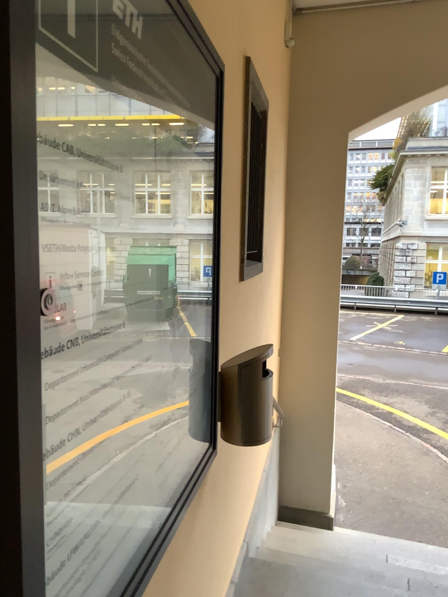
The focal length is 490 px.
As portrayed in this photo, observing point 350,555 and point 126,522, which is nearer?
point 126,522

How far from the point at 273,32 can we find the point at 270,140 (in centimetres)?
65

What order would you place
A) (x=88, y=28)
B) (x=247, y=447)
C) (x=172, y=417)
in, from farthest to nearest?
(x=247, y=447)
(x=172, y=417)
(x=88, y=28)

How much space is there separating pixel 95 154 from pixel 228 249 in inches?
45.9

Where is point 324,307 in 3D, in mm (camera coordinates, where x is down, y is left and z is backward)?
(129, -824, -4016)

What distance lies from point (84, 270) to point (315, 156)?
3529mm

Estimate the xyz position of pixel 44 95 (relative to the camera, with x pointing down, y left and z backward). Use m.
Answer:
(-0.23, 0.21, -0.58)

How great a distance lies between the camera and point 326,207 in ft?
13.0

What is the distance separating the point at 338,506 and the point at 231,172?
3.86m

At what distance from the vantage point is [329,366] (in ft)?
13.3

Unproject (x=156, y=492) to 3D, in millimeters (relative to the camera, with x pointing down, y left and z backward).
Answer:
(413, 138, -1018)

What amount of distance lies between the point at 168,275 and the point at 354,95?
10.9 feet

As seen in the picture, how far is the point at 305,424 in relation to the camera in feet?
13.5

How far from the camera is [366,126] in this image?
383cm

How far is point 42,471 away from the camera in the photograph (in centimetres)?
56

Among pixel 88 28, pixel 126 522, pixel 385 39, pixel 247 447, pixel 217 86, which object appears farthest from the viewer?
pixel 385 39

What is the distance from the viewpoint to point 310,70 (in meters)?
3.87

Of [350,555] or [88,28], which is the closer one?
[88,28]

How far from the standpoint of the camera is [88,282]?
27.8 inches

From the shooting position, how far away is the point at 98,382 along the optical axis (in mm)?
745

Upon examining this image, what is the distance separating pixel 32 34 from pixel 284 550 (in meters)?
2.86

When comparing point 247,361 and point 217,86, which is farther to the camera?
point 247,361

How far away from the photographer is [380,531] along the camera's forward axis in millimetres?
4223
